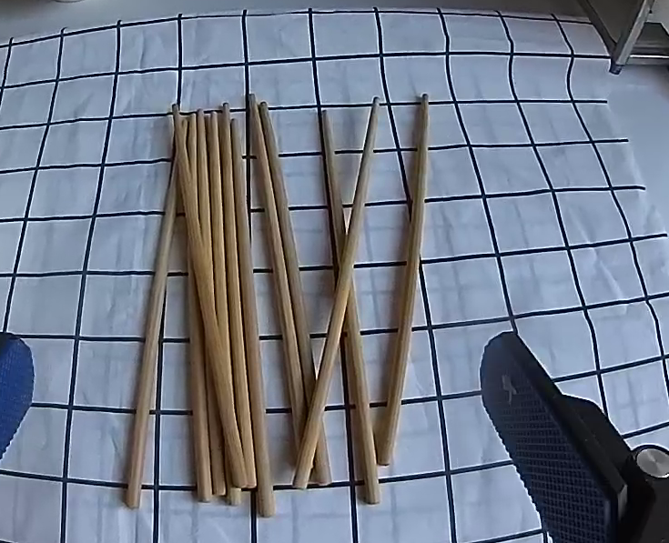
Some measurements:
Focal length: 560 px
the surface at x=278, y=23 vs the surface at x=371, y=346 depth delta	0.068 metres
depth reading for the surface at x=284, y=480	0.256 metres
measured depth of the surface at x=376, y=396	0.278 metres
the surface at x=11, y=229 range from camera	0.304 metres
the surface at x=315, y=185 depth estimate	0.331 metres
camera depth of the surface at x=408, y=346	0.285 metres
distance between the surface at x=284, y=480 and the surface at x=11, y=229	0.221 metres
